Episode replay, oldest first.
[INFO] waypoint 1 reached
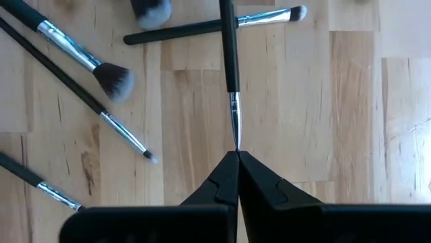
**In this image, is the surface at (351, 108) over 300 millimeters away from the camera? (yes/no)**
no

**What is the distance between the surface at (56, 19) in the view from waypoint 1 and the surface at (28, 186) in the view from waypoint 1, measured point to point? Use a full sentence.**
As the crow flies, the surface at (56, 19) in the view from waypoint 1 to the surface at (28, 186) in the view from waypoint 1 is 117 millimeters.

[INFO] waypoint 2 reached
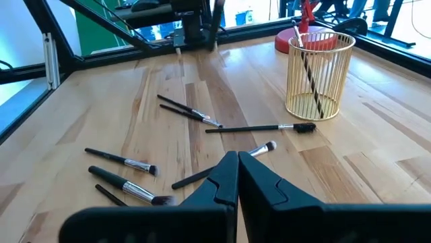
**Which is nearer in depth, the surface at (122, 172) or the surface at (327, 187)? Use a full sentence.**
The surface at (122, 172) and the surface at (327, 187) differ in depth, and the closer of them is the surface at (327, 187).

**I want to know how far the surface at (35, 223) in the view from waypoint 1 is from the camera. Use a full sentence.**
The camera sees the surface at (35, 223) in the view from waypoint 1 at a depth of 147 millimeters.

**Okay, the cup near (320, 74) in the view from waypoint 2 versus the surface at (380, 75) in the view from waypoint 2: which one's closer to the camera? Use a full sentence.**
Checking the cup near (320, 74) in the view from waypoint 2 against the surface at (380, 75) in the view from waypoint 2, the one with less depth is the cup near (320, 74) in the view from waypoint 2.

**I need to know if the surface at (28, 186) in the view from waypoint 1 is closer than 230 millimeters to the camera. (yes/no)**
yes

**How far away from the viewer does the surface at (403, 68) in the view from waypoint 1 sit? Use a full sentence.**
The z-distance from the camera to the surface at (403, 68) in the view from waypoint 1 is 176 millimeters.

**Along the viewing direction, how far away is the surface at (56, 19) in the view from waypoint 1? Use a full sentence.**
The surface at (56, 19) in the view from waypoint 1 appears at a camera distance of 151 millimeters.

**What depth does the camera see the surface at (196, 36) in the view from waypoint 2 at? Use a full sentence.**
Looking through the camera, the surface at (196, 36) in the view from waypoint 2 is about 621 millimeters away.

